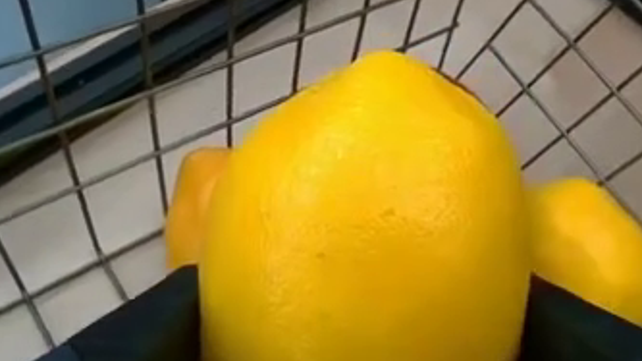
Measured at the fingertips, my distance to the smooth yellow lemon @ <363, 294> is 3 centimeters.
